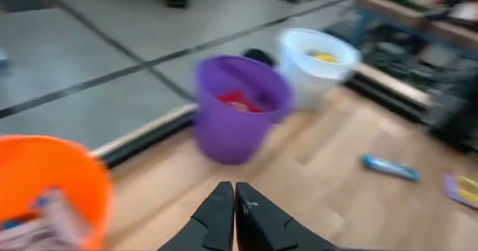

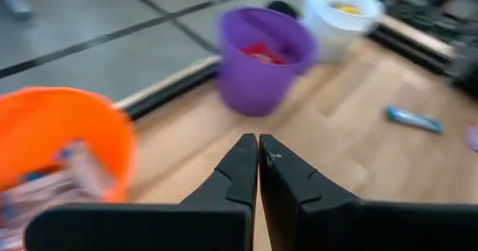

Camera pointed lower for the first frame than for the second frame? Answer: No.
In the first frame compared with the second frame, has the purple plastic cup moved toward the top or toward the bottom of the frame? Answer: Toward the bottom.
